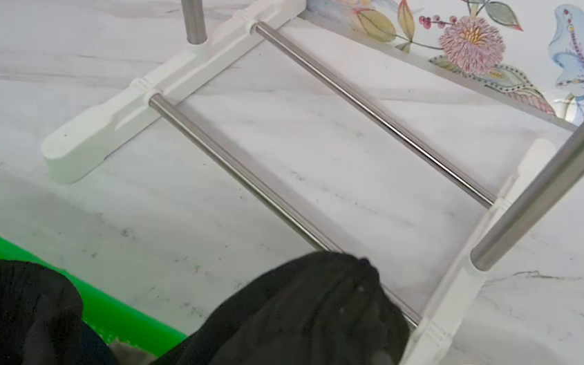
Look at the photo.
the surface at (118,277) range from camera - 47.8 cm
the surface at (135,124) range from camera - 53.4 cm
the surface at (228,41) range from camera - 57.6 cm
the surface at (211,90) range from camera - 58.7 cm
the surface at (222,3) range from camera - 66.9 cm
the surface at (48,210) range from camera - 50.6 cm
